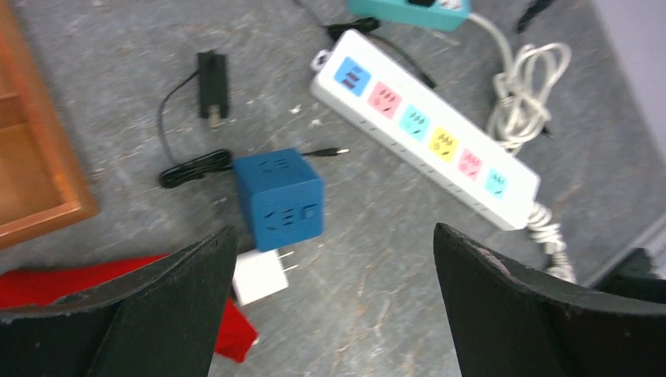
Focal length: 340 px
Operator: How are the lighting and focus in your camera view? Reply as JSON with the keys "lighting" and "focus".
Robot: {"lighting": "adequate, fairly even indoor light", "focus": "somewhat soft, with blur toward the right edge"}
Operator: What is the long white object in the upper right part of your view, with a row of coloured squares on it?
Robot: It looks like a white power strip with coloured squares along its top.
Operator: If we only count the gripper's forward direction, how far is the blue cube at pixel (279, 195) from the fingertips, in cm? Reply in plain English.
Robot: 7.8 cm in the pointing direction.
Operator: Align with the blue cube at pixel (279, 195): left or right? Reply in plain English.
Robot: That's left.
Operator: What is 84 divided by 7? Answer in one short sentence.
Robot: 84 divided by 7 is 12.
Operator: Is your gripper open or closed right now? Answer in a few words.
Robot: It is open.
